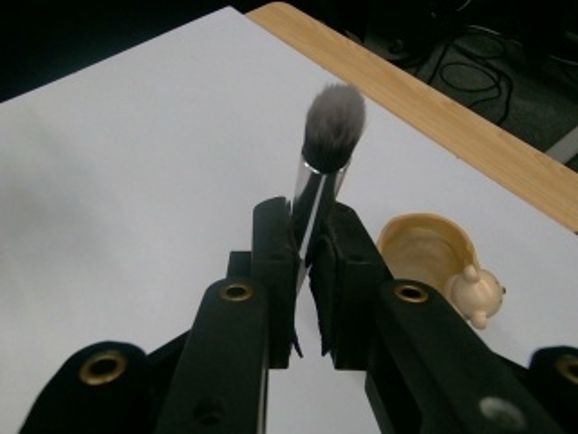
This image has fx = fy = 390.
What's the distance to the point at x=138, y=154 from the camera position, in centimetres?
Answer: Looks like 40.9 cm.
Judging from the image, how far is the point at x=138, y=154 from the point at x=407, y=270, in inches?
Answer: About 11.5 in apart.
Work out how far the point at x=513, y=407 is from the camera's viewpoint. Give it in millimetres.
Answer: Depth: 48 mm.
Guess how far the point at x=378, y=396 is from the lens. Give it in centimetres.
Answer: Around 7.4 cm.
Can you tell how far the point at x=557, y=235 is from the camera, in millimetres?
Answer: I'd say 365 mm.
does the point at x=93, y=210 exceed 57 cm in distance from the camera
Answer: nope
